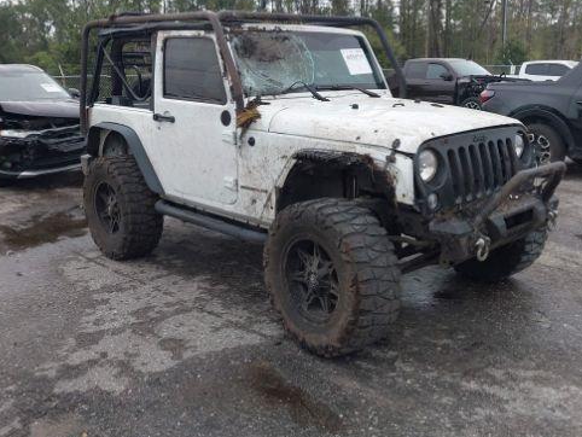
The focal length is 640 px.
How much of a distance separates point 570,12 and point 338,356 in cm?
5063

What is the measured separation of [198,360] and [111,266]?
6.69 ft

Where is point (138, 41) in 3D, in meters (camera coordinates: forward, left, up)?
(5.50, 1.33, 1.54)

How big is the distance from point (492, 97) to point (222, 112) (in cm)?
598

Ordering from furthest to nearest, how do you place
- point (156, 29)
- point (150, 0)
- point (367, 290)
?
point (150, 0) → point (156, 29) → point (367, 290)

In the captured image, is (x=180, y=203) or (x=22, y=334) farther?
(x=180, y=203)

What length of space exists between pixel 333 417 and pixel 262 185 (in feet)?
5.33

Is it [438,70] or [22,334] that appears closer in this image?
[22,334]

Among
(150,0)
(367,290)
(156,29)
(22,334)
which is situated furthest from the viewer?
(150,0)

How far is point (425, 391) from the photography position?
3.37 metres

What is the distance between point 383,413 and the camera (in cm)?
319

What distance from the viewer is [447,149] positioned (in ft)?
11.5

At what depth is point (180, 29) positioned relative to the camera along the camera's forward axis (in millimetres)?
4754

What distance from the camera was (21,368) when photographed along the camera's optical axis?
3719 mm

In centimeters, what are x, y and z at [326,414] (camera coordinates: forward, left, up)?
(319, -18, -97)

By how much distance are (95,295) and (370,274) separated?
2.43m

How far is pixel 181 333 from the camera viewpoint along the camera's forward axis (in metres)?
4.11

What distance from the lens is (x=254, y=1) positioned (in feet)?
136

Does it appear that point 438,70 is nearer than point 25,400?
No

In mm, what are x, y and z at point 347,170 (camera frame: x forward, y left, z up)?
(3933, -348, 296)

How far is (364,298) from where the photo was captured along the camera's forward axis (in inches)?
132

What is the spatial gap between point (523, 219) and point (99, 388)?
8.62 ft

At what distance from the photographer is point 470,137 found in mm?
3672
